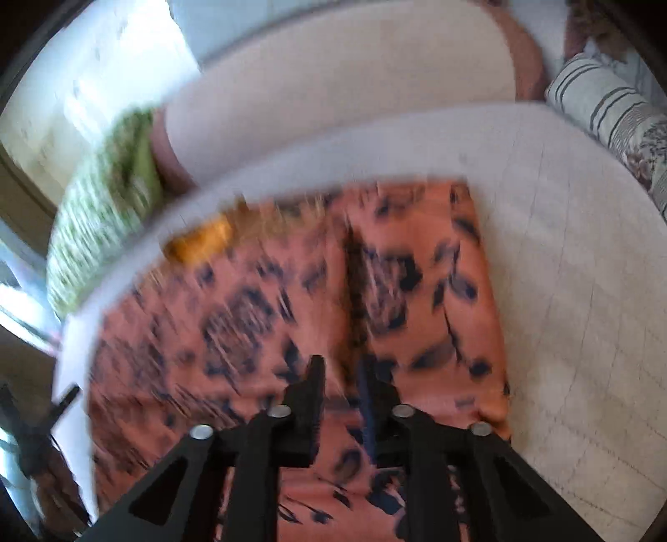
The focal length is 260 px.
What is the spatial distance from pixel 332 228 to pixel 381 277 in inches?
2.57

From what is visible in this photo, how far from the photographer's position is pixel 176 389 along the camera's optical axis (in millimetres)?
182

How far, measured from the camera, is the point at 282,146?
0.382m

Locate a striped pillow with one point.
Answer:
[612, 113]

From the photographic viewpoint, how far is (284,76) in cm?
29.8

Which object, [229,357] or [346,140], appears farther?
[346,140]

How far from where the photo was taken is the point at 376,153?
279mm

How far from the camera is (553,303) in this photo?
0.443 ft

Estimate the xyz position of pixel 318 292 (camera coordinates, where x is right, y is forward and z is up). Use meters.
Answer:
(-0.013, 0.181, 0.000)

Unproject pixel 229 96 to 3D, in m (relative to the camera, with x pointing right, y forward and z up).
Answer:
(-0.187, 0.319, 0.338)

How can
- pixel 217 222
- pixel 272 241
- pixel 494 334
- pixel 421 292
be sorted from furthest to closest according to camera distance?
pixel 217 222 → pixel 272 241 → pixel 421 292 → pixel 494 334

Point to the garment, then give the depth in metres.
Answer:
[271, 313], 0.188 metres

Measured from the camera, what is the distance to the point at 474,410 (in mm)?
109

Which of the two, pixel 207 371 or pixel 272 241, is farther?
pixel 272 241

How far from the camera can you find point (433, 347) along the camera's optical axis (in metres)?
0.140

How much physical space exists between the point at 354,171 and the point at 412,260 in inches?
6.11

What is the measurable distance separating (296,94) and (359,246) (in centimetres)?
31.7

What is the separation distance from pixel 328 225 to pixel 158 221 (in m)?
0.416

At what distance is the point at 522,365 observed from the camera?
0.127 meters
